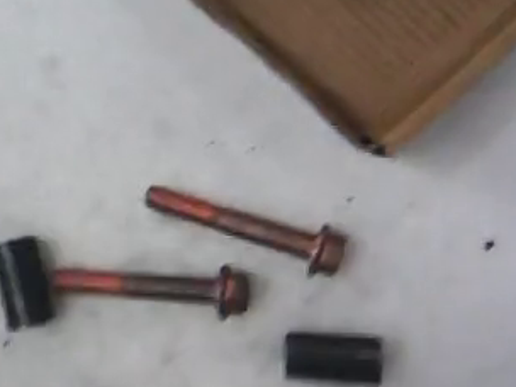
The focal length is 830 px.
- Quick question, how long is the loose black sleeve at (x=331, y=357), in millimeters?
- 33 mm or so.
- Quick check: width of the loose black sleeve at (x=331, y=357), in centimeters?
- I'd estimate 1.7 cm.
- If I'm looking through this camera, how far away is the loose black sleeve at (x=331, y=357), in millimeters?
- 291 mm or so.
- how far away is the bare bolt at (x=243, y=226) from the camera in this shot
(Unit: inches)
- The camera is 11.7 in from the bare bolt at (x=243, y=226).
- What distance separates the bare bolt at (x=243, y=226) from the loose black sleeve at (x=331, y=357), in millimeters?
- I'd say 55 mm.
